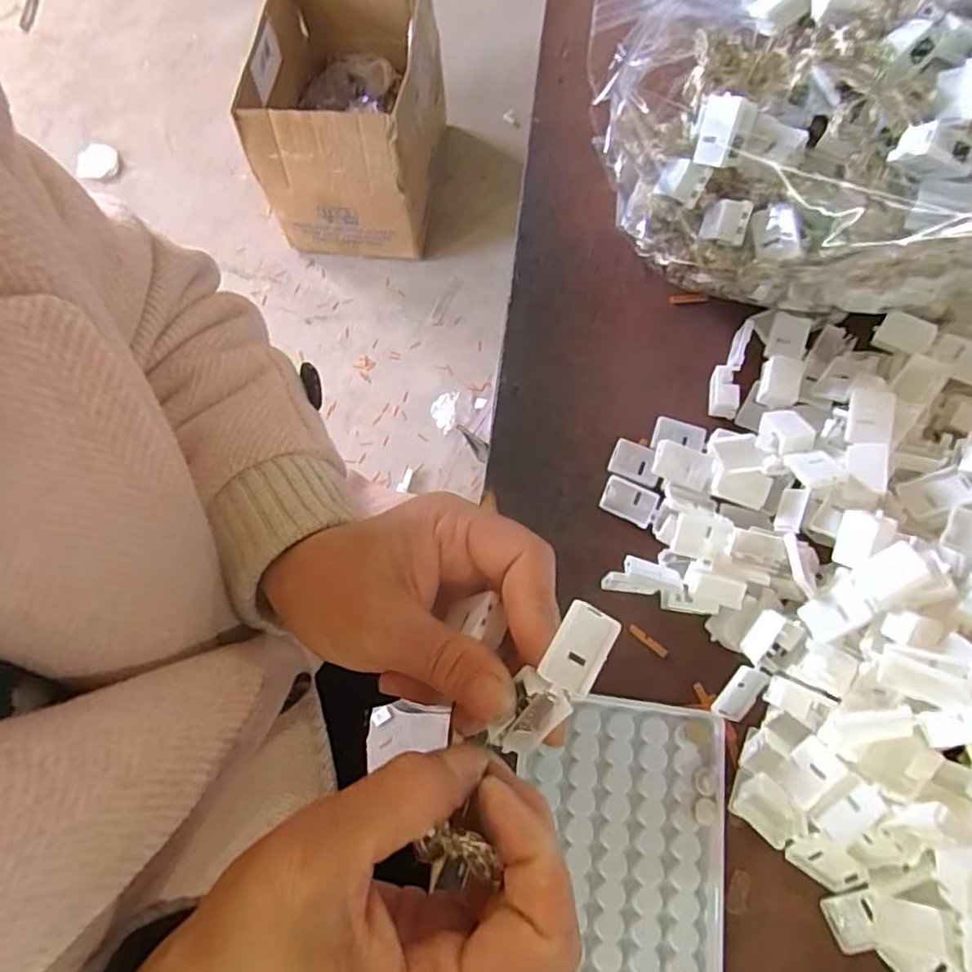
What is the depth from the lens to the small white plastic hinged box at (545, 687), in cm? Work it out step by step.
Opposite edges: (606, 614), (500, 751)
Physical size across the line of sight: about 5.7 cm
Size in pixels = sqrt((606 - 500)^2 + (751 - 614)^2) = 173 px
Focal length: about 610 px
Distance from the camera = focal length * physical size / size in pixels = 610 * 5.7 / 173 = 20.1 cm
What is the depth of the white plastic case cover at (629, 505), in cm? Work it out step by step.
Opposite edges: (603, 490), (655, 514)
Physical size across the line of sight: about 3.0 cm
Size in pixels = sqrt((655 - 603)^2 + (514 - 490)^2) = 57 px
Distance from the camera = focal length * physical size / size in pixels = 610 * 3.0 / 57 = 32.1 cm
